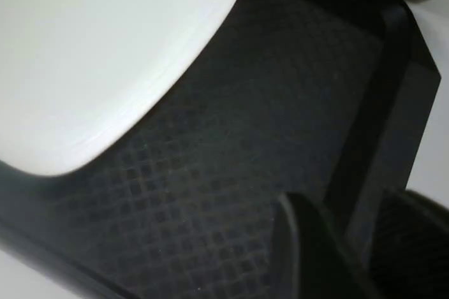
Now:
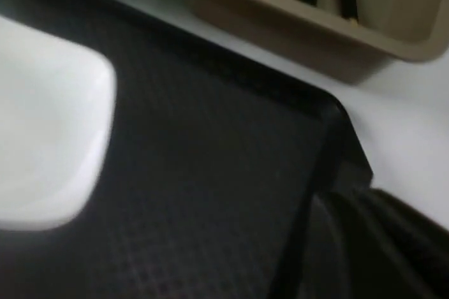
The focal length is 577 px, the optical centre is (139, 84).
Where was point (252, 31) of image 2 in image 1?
out of view
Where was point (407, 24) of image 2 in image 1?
out of view
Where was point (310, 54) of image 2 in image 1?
out of view
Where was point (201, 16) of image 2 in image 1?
out of view
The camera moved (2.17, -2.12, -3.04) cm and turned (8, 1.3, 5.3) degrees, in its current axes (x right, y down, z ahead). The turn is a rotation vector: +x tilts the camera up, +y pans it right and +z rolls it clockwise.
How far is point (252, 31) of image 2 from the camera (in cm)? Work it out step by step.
Match in image 1: out of view, so can't triangulate
Depth by eye ≈ 51.0 cm
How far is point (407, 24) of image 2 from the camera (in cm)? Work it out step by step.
Match in image 1: out of view, so can't triangulate
Depth by eye ≈ 50.3 cm
